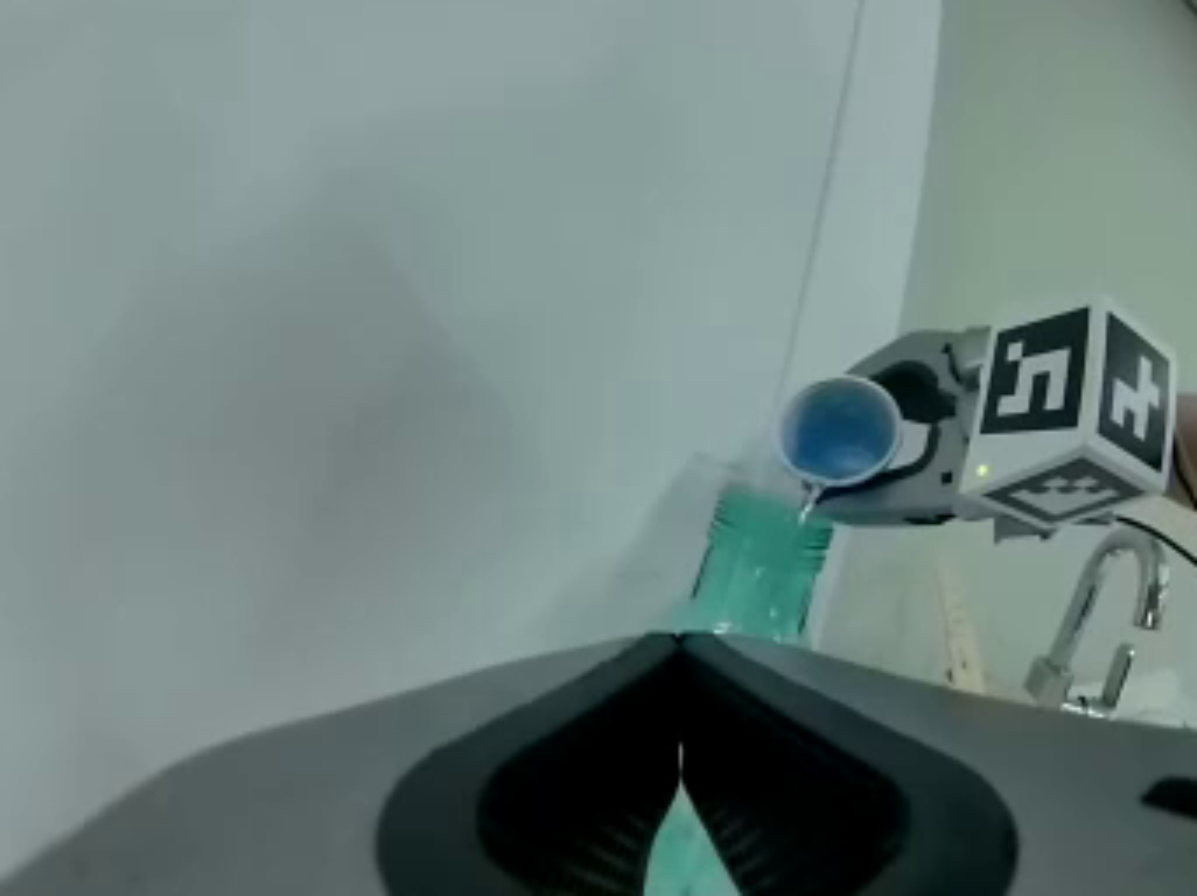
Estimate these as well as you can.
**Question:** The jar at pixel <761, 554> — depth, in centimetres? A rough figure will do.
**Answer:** Roughly 25 centimetres.

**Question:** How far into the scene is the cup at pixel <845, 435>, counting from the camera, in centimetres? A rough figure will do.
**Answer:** I'd estimate 32 centimetres.

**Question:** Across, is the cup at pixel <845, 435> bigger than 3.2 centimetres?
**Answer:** Yes

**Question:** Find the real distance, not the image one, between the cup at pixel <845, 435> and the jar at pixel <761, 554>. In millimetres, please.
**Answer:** About 103 millimetres, straight-line.

